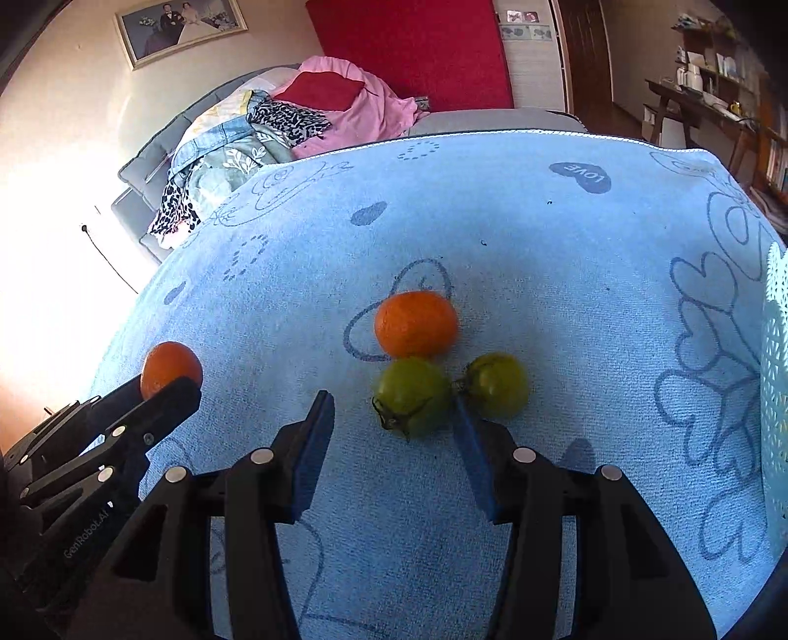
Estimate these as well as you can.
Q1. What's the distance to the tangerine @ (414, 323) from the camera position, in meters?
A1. 0.134 m

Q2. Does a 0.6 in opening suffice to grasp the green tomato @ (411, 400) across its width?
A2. no

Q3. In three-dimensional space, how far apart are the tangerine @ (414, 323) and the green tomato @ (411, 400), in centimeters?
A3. 3.8 cm

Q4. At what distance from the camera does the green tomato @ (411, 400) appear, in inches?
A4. 4.3 in

